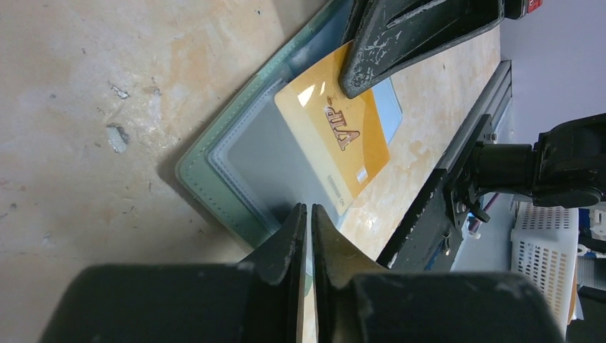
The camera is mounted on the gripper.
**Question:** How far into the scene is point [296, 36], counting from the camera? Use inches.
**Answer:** Roughly 5.9 in

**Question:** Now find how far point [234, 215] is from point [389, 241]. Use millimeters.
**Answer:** Roughly 171 mm

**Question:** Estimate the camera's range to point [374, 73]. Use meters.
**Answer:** Roughly 0.156 m

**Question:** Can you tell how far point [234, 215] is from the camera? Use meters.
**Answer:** Roughly 0.129 m

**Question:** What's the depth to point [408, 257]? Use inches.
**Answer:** Roughly 11.0 in

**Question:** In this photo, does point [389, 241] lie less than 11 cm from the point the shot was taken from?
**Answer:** No

